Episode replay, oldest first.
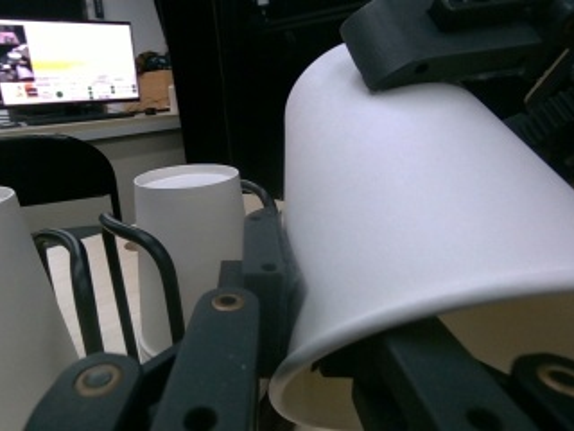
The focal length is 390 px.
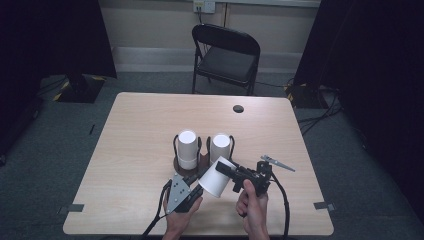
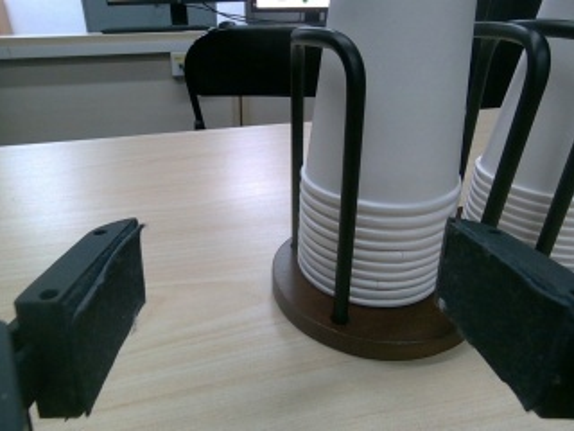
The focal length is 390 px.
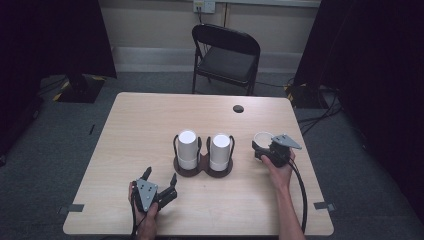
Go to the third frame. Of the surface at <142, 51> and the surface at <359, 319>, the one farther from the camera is the surface at <142, 51>.
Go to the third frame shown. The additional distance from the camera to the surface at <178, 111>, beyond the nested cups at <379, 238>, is one hundred thirty-two centimetres.
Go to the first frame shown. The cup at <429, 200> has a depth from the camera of seven centimetres.
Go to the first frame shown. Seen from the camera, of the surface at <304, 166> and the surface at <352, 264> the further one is the surface at <304, 166>.
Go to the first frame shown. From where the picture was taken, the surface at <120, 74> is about one hundred seventy-eight centimetres away.
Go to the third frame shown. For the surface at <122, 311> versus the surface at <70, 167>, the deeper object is the surface at <70, 167>.
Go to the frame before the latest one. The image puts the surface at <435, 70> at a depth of fifteen centimetres.
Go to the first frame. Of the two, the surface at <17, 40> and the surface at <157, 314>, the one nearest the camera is the surface at <157, 314>.
